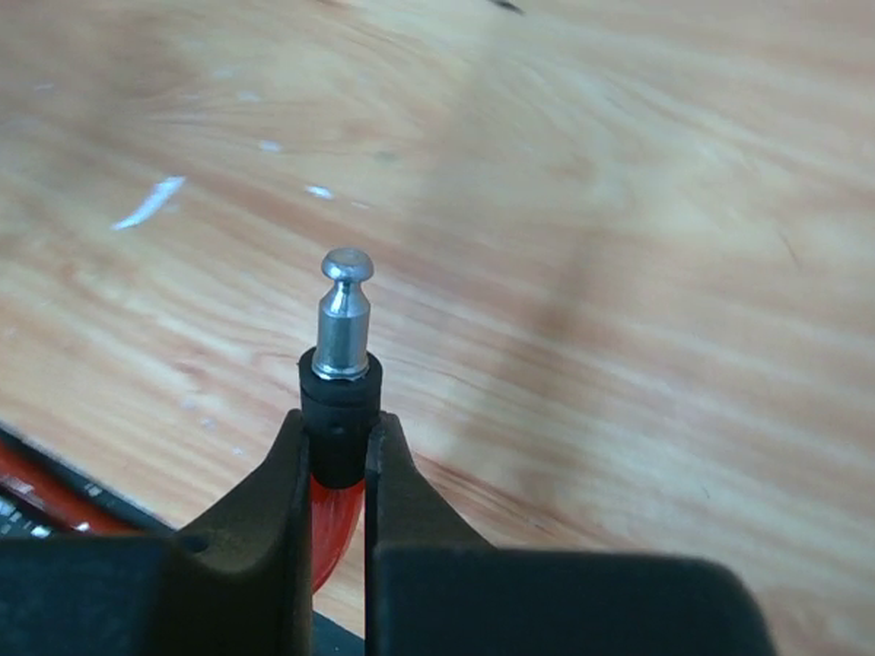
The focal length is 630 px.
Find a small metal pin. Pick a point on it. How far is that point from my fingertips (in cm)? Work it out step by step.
Where the fingertips would meet: at (349, 428), depth ≈ 14.9 cm
Small metal pin: at (340, 357), depth ≈ 11.6 cm
Ahead = object depth - fingertip depth = 11.6 - 14.9 = -3.3 cm
Right of the fingertips ≈ 0.0 cm
Down from the fingertips ≈ -1.7 cm
Total distance = sqrt(ahead^2 + right^2 + down^2) = sqrt((-3.3)^2 + 0.0^2 + (-1.7)^2) = 3.7 cm
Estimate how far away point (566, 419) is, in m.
0.193
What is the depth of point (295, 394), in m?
0.221
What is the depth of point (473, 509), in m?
0.202
